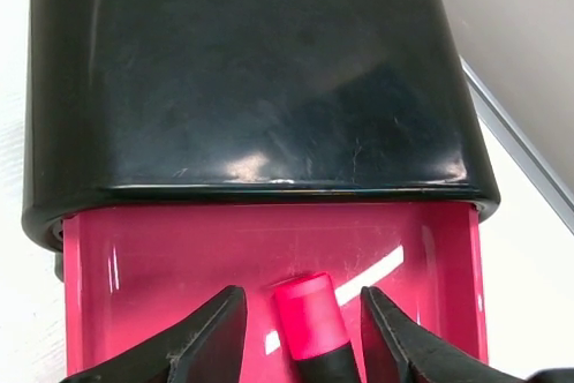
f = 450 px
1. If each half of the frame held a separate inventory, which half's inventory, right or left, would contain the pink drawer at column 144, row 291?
Left
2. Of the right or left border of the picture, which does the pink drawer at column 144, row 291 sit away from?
Right
